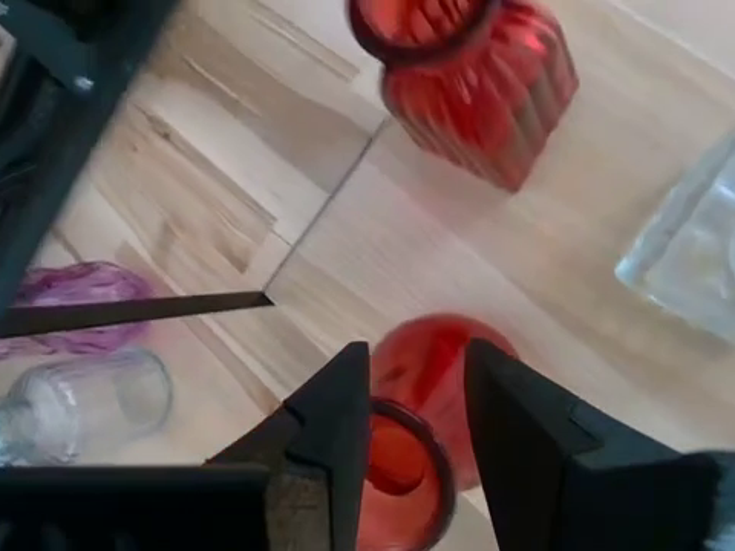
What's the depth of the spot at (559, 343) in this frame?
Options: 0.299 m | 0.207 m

0.207 m

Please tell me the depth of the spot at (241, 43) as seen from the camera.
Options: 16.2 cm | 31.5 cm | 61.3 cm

31.5 cm

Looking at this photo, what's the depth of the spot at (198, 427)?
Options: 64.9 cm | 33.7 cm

33.7 cm

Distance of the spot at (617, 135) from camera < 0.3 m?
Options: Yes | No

Yes

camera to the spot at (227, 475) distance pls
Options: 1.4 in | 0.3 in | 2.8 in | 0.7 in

1.4 in

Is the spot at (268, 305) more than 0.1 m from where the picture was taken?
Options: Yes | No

Yes

